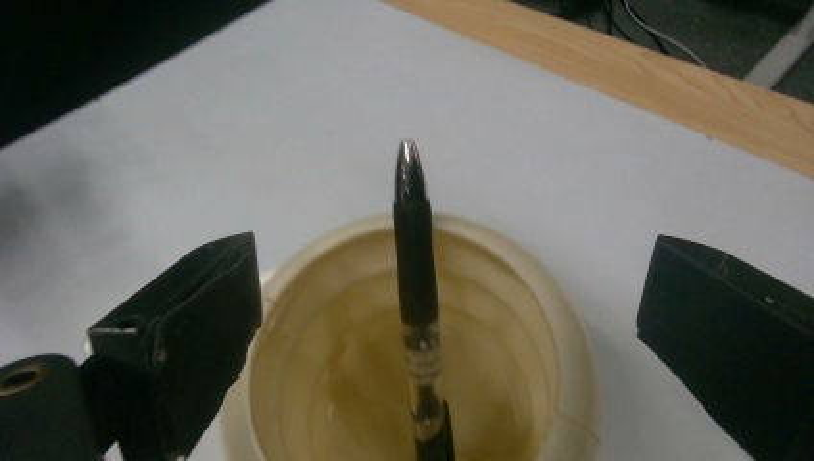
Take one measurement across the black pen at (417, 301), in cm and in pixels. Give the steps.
True size ≈ 1.1 cm
Edge pixels: (401, 303), (437, 299)
Size in pixels = √((437 - 401)² + (303 - 299)²) = 36 px
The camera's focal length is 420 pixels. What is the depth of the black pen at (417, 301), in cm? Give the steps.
Depth = focal length × true size / size in pixels = 420 × 1.1 / 36 = 12.8 cm
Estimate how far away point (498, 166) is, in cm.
26.6
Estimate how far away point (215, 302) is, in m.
0.072
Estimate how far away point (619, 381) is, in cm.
18.8
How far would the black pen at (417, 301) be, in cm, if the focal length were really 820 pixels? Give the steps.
Depth = focal length × true size / size in pixels = 820 × 1.1 / 36 = 25.1 cm
